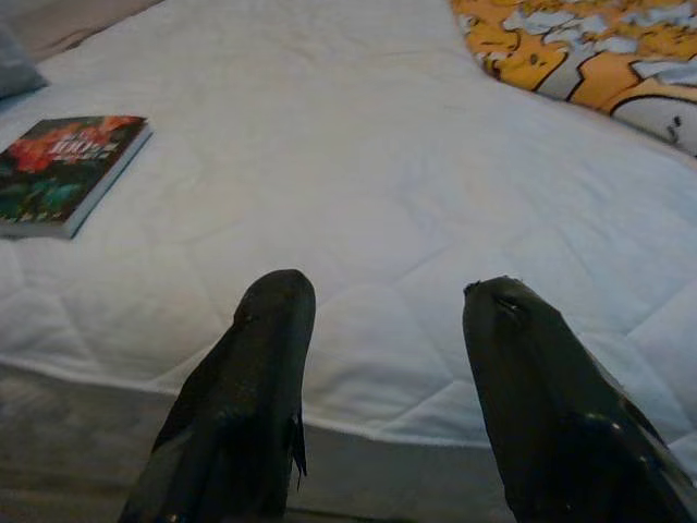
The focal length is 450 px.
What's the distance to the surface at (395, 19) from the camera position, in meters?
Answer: Roughly 0.891 m from the viewpoint.
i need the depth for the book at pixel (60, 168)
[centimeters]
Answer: I'd say 46.9 cm.
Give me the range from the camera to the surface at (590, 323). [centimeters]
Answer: Estimated at 34.8 cm.
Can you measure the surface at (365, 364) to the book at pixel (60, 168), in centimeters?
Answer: Roughly 38.4 cm in a straight line.
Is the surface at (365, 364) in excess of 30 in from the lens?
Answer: No.
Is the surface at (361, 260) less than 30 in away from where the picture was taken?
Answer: Yes.
